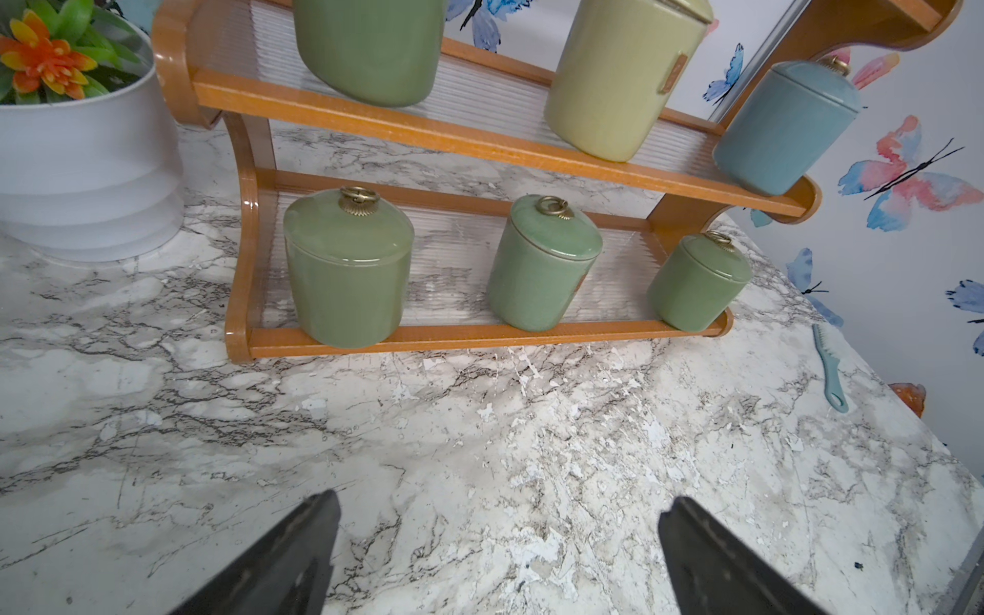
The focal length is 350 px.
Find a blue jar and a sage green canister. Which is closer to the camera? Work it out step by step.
Blue jar: pixel (801, 107), depth ≈ 26.5 cm
Sage green canister: pixel (346, 231), depth ≈ 19.8 cm
Comparison: 19.8 < 26.5
Closer to the camera: sage green canister
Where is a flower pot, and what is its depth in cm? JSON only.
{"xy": [90, 163], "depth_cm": 19.4}
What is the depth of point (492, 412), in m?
0.28
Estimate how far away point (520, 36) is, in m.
0.47
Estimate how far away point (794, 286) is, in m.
0.65
